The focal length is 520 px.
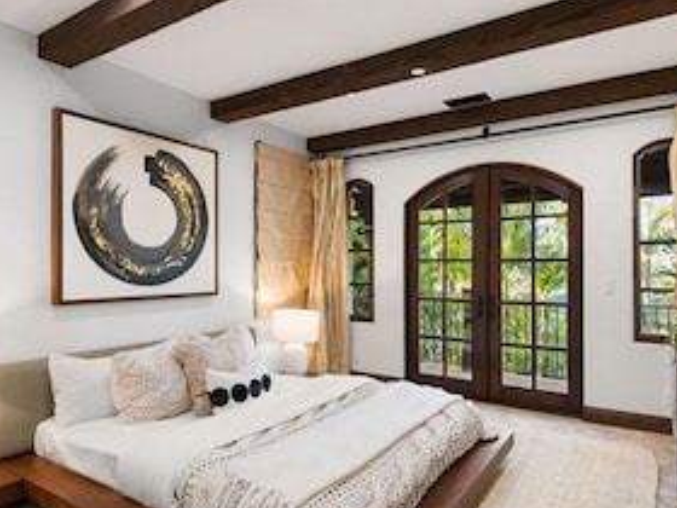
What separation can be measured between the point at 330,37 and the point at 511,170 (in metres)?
2.01

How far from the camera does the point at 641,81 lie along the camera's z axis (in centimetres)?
329

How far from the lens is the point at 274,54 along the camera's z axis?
10.6 feet

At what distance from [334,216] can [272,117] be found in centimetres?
105

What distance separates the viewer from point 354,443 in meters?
2.23

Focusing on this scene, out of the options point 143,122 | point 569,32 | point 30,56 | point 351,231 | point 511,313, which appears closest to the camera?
point 569,32

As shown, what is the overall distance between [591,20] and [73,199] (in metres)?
2.94

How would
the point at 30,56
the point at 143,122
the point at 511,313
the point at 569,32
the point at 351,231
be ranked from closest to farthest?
the point at 569,32 → the point at 30,56 → the point at 143,122 → the point at 511,313 → the point at 351,231

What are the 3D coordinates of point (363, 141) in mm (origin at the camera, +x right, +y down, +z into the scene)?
(260, -996, 4659)

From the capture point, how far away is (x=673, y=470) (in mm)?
2825

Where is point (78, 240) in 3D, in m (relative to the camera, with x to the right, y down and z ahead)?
(-1.52, -0.07, 3.15)

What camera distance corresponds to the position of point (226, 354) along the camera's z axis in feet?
10.5

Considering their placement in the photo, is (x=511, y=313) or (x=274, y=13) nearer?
(x=274, y=13)

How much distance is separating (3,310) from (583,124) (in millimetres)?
4037

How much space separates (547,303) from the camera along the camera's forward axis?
407 cm

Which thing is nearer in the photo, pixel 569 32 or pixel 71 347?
pixel 569 32

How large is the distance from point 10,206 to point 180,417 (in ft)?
4.82

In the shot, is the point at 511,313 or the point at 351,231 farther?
the point at 351,231

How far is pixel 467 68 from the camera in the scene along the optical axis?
3.41m

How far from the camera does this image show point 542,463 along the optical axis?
2.97m

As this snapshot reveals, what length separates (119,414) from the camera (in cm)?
280

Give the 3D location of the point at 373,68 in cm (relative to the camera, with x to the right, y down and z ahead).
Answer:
(24, -112, 320)

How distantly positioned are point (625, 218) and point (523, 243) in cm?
77
